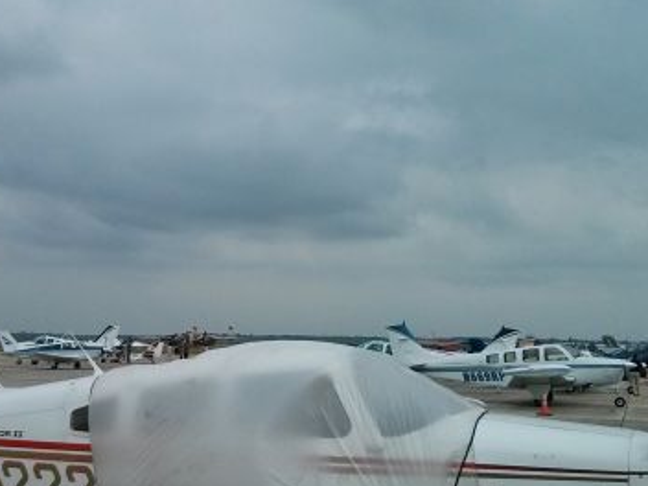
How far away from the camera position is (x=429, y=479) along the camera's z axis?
16.1 feet

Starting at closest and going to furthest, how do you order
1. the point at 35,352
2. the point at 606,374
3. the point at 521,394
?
the point at 606,374 < the point at 521,394 < the point at 35,352

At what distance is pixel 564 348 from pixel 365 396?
2418 cm

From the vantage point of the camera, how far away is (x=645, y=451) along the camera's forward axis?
4.84 m

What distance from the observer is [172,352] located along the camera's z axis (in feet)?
154

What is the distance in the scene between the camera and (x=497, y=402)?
29.6 metres

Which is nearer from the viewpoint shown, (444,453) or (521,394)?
(444,453)

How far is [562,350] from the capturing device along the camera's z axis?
90.5 ft

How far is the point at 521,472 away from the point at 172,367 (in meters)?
2.35

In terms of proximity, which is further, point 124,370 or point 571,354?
point 571,354

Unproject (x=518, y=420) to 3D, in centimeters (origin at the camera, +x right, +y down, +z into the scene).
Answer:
(126, 116, 537)

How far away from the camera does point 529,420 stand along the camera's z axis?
17.7ft

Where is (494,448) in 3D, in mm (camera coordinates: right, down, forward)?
(1023, 1241, 4959)

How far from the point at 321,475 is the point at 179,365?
1244 mm

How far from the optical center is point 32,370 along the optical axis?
161 ft

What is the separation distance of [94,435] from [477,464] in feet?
8.41

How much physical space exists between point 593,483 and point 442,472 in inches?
33.6

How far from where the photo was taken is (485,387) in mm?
29850

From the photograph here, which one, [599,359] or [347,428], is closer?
[347,428]

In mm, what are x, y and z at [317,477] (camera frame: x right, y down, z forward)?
(-39, 1450, 4994)

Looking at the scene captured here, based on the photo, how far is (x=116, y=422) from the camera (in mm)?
5438

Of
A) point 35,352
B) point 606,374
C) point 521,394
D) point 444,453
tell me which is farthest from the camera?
point 35,352

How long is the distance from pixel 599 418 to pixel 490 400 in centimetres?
1001
